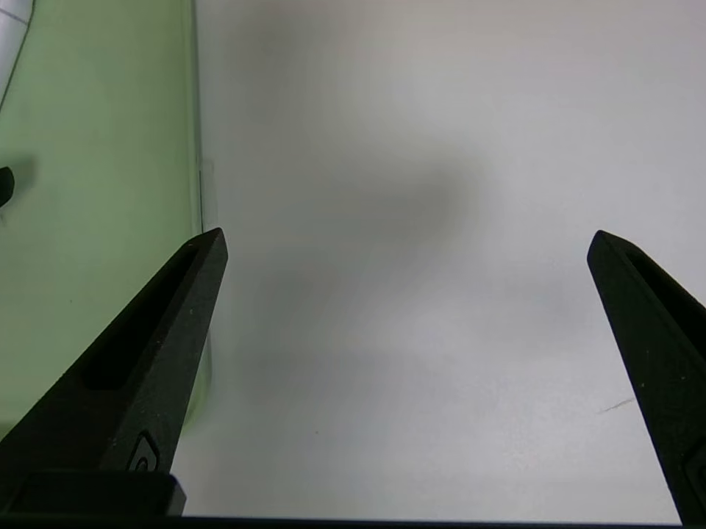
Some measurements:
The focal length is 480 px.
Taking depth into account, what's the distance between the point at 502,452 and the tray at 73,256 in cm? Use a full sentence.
Measured point to point, the point at 502,452 and the tray at 73,256 are 23.7 cm apart.
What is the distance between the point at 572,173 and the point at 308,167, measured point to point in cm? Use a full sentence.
From the point at 572,173 to the point at 308,167 it is 12.7 cm.
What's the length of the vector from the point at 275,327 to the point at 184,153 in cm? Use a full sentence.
The distance from the point at 275,327 to the point at 184,153 is 9.7 cm.
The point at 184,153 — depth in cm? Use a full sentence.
The distance between the lens and the point at 184,153 is 23.9 cm.
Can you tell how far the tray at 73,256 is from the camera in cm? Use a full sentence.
In this image, the depth of the tray at 73,256 is roughly 24.6 cm.
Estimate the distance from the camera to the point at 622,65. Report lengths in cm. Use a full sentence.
Looking through the camera, the point at 622,65 is about 22.2 cm away.
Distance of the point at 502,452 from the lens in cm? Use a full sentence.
Looking through the camera, the point at 502,452 is about 23.0 cm away.
